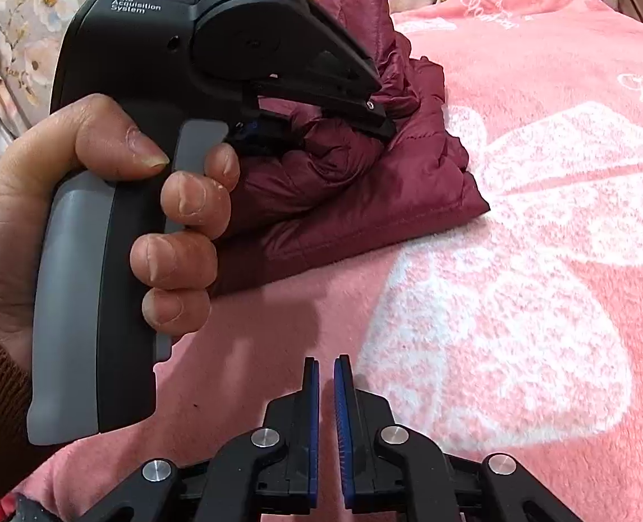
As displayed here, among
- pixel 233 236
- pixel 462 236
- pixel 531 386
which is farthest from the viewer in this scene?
pixel 233 236

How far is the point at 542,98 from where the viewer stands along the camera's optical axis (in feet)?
0.735

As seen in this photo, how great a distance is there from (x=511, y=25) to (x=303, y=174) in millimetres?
565

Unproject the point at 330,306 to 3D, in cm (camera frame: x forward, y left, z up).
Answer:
(16.4, -0.4, -2.2)

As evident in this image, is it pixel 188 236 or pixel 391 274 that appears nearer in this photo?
pixel 188 236

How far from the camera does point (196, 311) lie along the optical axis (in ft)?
0.344

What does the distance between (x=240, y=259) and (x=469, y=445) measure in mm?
147

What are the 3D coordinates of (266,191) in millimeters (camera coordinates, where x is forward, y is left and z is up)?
(168, 27, 34)

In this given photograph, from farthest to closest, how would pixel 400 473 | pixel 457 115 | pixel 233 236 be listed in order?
pixel 457 115
pixel 233 236
pixel 400 473

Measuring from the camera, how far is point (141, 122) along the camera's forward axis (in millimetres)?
94

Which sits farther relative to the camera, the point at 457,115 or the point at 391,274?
the point at 457,115

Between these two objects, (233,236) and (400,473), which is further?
(233,236)

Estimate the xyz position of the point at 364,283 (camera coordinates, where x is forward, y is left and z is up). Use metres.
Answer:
(0.165, -0.021, -0.011)

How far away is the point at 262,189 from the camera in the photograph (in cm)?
16.8

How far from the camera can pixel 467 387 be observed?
0.359 feet

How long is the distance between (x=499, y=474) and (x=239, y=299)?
0.165m

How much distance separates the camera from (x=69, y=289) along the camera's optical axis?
0.244 feet

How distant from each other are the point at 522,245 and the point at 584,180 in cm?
6.8

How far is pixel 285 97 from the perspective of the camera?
0.452 ft

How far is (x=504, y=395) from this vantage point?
0.332 feet

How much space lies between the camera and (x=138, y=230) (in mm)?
92

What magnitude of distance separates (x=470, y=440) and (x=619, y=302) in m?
0.082

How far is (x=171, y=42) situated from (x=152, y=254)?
0.207 ft
